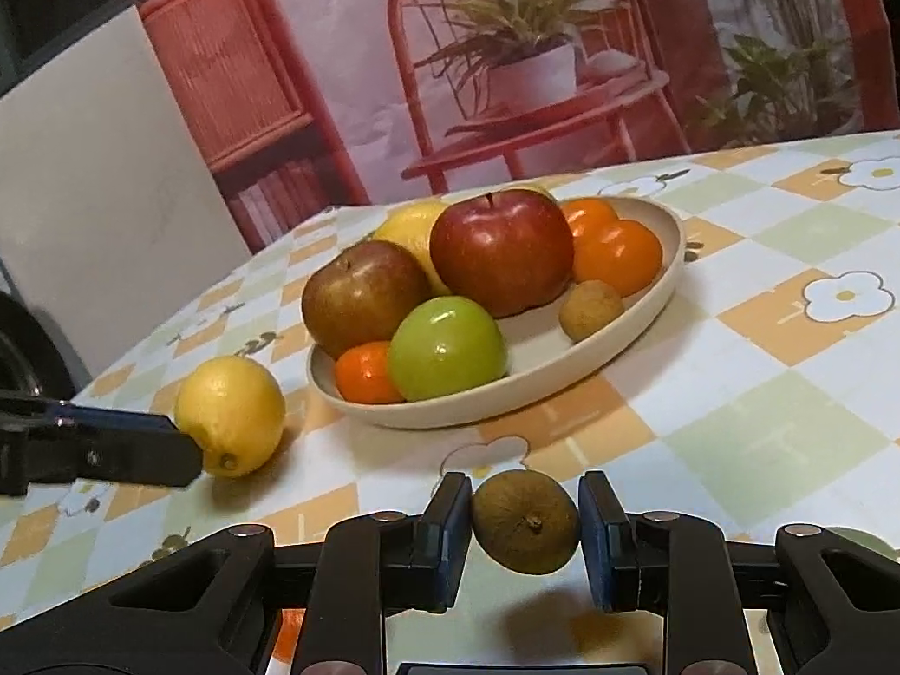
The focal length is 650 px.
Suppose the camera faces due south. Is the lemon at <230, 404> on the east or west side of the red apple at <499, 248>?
East.
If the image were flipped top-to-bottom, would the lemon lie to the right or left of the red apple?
Left.
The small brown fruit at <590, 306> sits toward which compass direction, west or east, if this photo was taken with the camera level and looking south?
West.
